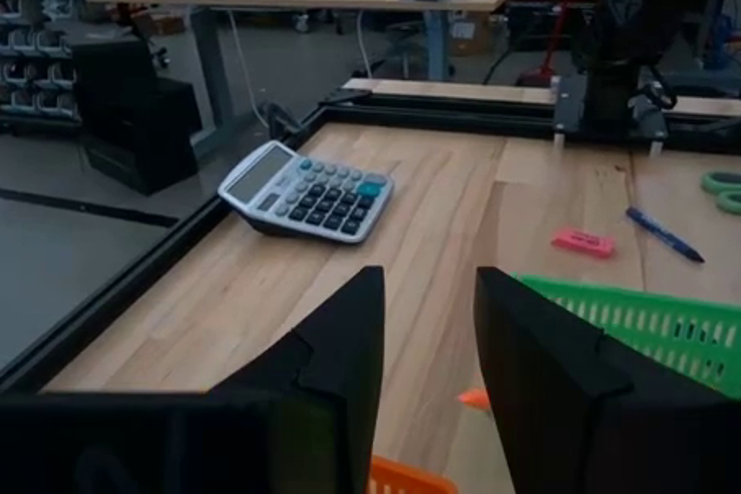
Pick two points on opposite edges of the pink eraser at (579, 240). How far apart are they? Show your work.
Real size ≈ 4.6 cm
Edge pixels: (557, 235), (612, 249)
Size in pixels = √((612 − 557)² + (249 − 235)²) = 57 px
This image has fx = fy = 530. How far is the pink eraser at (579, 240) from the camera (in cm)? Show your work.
Distance = focal length × real size ÷ size in pixels = 530 × 4.6 ÷ 57 = 42.8 cm
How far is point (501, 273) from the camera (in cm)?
10.1
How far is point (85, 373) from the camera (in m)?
0.358
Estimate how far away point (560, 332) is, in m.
0.075
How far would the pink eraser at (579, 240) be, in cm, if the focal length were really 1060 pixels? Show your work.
Distance = focal length × real size ÷ size in pixels = 1060 × 4.6 ÷ 57 = 85.5 cm
